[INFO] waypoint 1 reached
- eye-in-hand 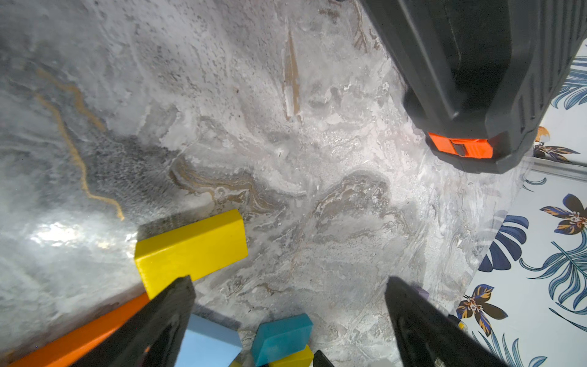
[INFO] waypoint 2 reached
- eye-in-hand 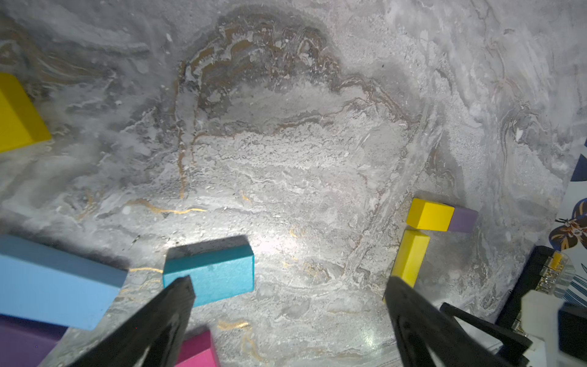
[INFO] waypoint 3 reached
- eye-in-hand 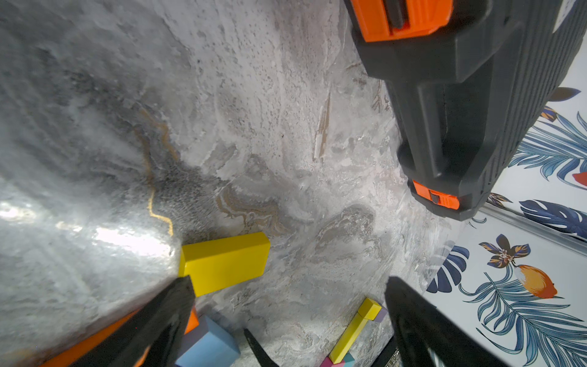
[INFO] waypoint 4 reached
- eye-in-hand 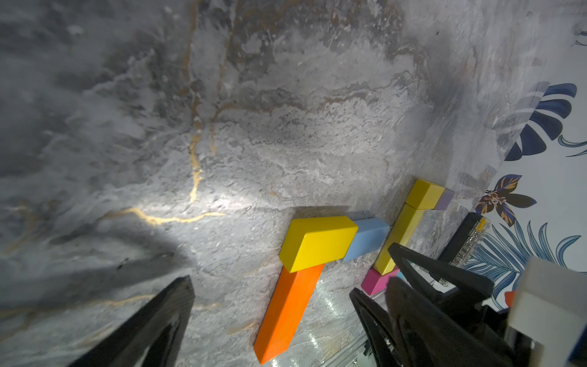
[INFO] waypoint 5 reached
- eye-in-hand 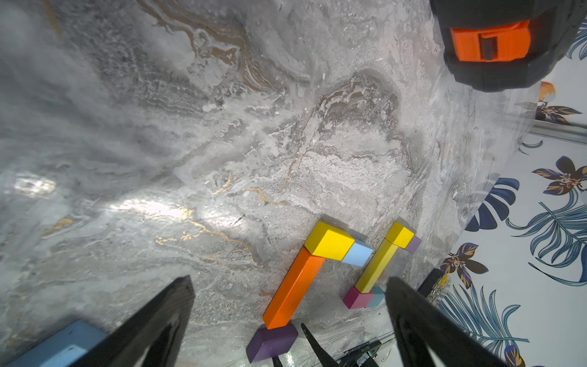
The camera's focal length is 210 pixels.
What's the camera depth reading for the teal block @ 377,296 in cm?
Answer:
37.3 cm.
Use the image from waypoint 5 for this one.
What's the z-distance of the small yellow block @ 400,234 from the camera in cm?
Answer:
31.6 cm.
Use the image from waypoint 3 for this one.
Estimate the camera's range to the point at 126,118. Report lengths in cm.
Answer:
9.5 cm.
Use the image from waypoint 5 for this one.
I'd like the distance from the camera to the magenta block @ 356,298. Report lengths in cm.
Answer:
32.2 cm.
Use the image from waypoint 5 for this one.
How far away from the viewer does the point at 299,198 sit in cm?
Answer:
18.5 cm.
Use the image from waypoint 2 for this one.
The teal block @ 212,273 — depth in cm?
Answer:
14.2 cm.
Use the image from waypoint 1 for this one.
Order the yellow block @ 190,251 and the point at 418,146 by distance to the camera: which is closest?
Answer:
The yellow block @ 190,251.
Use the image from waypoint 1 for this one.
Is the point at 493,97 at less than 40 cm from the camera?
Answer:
Yes.
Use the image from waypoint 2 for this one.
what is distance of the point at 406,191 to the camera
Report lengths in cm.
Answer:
22.9 cm.
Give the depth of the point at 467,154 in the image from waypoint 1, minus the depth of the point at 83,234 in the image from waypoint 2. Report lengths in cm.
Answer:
8.5 cm.
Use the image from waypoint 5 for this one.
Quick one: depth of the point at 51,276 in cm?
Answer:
10.9 cm.
